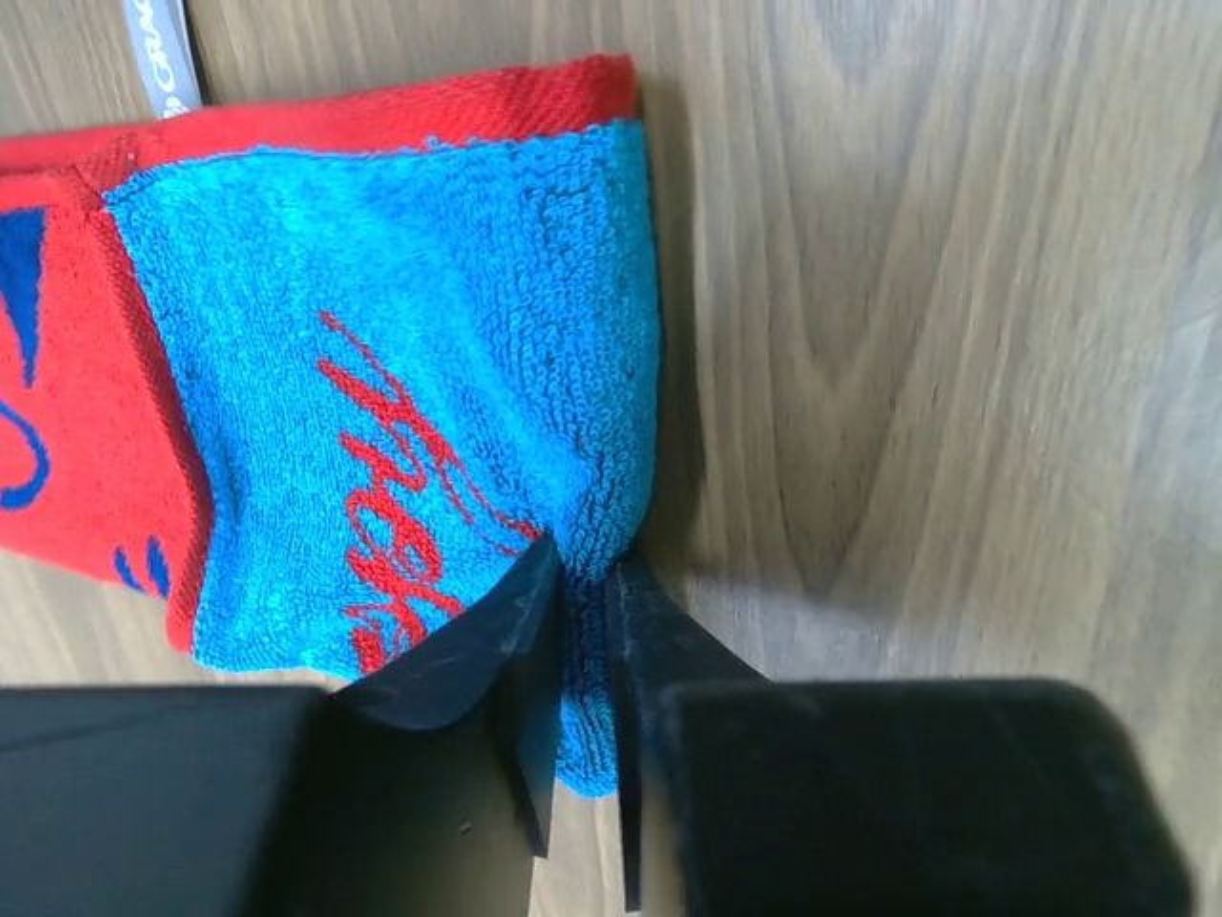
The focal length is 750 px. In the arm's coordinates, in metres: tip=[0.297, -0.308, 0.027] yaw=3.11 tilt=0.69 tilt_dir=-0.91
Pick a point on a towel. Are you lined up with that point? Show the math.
Towel: at (329, 352)
Going straight down, the gripper lands at: (604, 535)
Offset right in the picture ≈ -0.055 m
Offset up in the picture ≈ 0.036 m
Picture right, in the arm's axes = (cos(yaw), sin(yaw)) = (cos(3.11), sin(3.11)) = (-1.000, 0.032)
Picture up, in the arm's axes = (-sin(yaw), cos(yaw)) = (-0.032, -1.000)
Move = offset right × picture right + offset up × picture up = -0.055 × (-1.000, 0.032) + 0.036 × (-0.032, -1.000) = (0.054, -0.038) m
Goal = tip + move = (0.297, -0.308) + (0.054, -0.038) = (0.351, -0.346) m
Length of the move = √(0.054² + (-0.038)²) = 0.066 m
Lined up (within 0.02 m)? 0.066 ≥ 0.02, so no
